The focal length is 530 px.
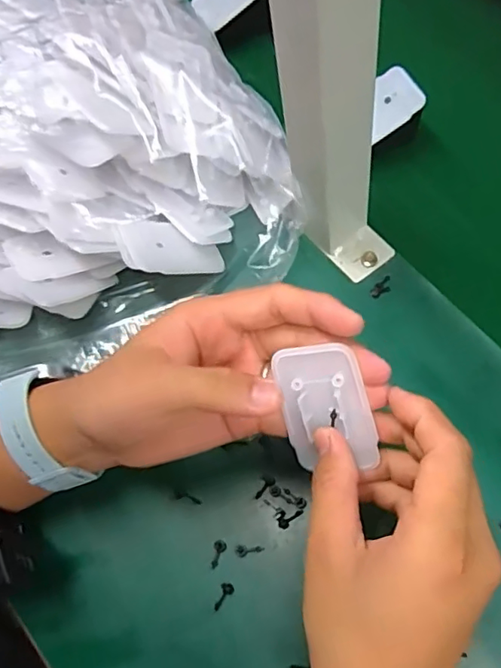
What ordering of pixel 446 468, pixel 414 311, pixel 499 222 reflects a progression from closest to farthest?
pixel 446 468 < pixel 414 311 < pixel 499 222

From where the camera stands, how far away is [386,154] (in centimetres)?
43.4

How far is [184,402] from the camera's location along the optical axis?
0.24 metres

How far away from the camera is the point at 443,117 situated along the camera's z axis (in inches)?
16.81

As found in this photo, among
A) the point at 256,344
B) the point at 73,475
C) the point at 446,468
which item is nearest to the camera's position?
the point at 446,468

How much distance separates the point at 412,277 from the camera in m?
0.38

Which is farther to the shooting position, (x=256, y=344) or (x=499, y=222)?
(x=499, y=222)

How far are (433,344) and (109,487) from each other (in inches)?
9.21

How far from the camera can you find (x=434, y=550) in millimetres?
178

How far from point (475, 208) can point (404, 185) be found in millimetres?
60

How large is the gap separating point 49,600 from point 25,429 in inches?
4.53

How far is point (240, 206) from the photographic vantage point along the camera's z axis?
1.399 feet

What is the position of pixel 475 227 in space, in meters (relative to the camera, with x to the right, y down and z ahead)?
(0.184, -0.082, 0.424)

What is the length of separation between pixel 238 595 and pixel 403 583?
15.6cm

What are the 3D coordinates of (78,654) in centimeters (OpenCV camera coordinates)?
(-10.1, 19.3, 30.8)

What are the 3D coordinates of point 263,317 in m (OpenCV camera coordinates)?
(0.008, -0.005, 0.257)

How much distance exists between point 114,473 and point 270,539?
110 millimetres

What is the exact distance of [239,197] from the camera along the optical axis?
0.42 m

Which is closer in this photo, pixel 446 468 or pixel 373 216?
pixel 446 468

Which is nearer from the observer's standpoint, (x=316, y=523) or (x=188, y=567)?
(x=316, y=523)

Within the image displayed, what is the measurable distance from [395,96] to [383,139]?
0.108 feet

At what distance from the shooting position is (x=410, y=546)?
18.2 centimetres

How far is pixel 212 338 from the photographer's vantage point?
262 millimetres
